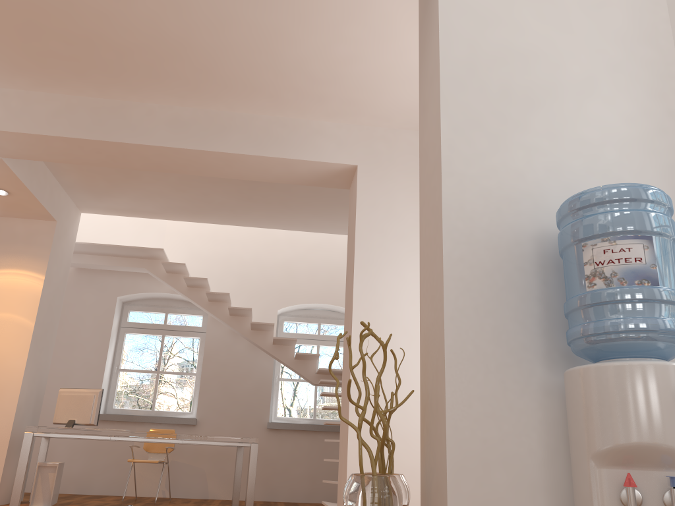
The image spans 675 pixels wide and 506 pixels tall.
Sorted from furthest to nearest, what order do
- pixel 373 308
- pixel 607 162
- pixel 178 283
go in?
pixel 178 283
pixel 373 308
pixel 607 162

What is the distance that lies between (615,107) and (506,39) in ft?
1.83

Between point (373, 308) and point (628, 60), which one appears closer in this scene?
point (628, 60)

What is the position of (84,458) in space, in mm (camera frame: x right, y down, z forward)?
(-3312, 2692, 7639)

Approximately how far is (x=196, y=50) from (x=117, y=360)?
5.52 m

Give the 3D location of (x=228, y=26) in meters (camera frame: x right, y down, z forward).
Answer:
(-0.76, -1.58, 4.07)

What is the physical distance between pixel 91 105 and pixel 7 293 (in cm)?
265

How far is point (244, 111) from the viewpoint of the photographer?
5.07 meters

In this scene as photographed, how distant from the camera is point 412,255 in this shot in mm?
4858

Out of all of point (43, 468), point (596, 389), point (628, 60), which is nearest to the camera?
point (596, 389)

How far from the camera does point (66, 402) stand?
6.16m

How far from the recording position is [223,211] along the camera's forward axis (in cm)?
719

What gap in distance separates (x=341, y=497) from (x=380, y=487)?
8.95 ft

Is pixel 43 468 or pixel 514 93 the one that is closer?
pixel 514 93

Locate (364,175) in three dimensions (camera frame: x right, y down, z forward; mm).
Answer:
(230, -668, 5045)

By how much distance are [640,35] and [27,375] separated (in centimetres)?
627

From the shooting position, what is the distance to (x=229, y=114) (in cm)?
508

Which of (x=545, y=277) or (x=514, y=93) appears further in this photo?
(x=514, y=93)

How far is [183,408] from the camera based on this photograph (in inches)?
393

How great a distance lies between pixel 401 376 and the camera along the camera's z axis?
14.8 ft

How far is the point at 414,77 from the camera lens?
4520 millimetres

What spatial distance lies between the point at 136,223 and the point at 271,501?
4424 mm

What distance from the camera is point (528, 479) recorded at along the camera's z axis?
6.54ft
